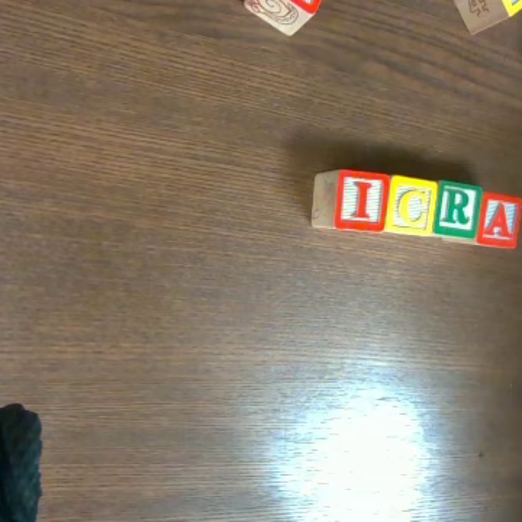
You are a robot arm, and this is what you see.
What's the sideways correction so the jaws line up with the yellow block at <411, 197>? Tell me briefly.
For the yellow block at <411, 197>: 75 millimeters right.
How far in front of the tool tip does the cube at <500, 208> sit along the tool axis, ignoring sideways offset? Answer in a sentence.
That'd be 187 millimeters.
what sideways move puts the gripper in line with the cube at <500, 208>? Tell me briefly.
132 millimeters right, more or less.
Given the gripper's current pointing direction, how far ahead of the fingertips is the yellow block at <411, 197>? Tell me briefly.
170 millimeters forward.
